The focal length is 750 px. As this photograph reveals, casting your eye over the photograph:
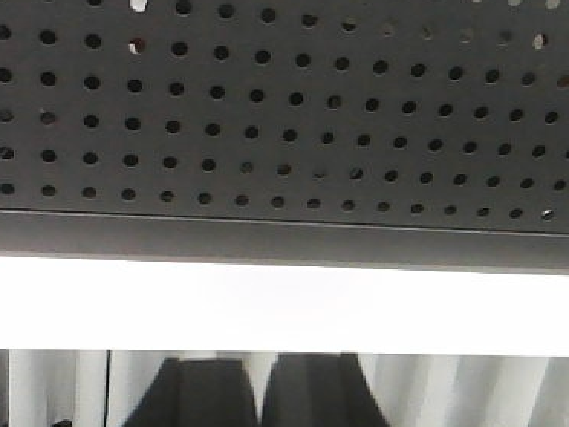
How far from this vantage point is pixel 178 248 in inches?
12.89

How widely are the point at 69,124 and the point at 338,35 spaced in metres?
0.109

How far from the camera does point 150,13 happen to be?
0.275m

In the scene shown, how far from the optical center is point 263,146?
30.9 centimetres

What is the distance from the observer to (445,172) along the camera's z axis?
0.331 metres

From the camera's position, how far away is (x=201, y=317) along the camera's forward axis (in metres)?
0.316

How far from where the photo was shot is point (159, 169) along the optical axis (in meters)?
0.307

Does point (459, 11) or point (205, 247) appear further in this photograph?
point (205, 247)

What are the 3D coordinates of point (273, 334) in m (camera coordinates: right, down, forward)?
(-0.005, 0.052, 0.324)

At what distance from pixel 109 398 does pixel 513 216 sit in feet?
3.127

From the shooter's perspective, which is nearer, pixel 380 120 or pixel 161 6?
pixel 161 6

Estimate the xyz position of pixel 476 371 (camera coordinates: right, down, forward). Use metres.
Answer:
(0.339, 0.279, 1.352)

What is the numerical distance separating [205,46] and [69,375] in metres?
1.010

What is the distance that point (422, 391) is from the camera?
131.2 cm

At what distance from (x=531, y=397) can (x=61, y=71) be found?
1226 millimetres

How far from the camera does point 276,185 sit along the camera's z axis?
319 millimetres

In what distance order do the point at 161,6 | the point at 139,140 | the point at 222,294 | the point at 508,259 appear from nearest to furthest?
the point at 161,6 < the point at 139,140 < the point at 222,294 < the point at 508,259

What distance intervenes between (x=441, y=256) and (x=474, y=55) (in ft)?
0.317

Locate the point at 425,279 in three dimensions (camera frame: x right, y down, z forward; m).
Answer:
(0.066, 0.031, 0.356)

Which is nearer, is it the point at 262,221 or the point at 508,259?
the point at 262,221

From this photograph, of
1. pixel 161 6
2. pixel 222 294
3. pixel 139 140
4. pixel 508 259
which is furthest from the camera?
pixel 508 259

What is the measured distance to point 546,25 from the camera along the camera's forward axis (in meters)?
0.304

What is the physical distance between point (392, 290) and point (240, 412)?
257 millimetres
